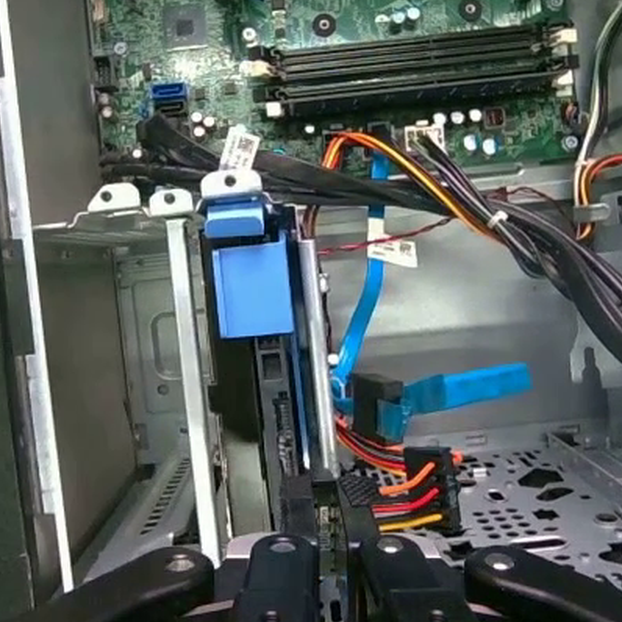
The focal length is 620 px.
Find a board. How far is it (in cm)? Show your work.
Pixel: (158, 33)
Opposite edges: (91, 26), (507, 26)
Apparent size = 507 − 91 = 416 px
Real size ≈ 21.1 cm
Distance from the camera = focal length × real size ÷ apparent size = 620 × 21.1 ÷ 416 = 31.4 cm
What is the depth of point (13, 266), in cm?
16.8
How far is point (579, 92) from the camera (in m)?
0.319
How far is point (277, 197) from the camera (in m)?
0.257
